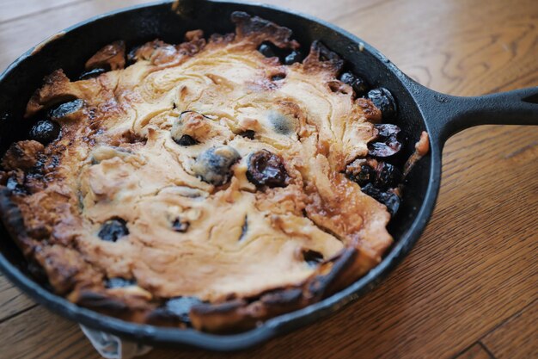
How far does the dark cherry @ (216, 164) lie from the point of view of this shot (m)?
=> 0.331 metres
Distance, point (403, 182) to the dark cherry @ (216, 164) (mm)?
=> 90 millimetres
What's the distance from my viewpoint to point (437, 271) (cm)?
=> 36.0 centimetres
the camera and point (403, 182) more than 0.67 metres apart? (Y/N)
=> N
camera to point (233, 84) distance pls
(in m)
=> 0.378 metres
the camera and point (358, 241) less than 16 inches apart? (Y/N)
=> Y
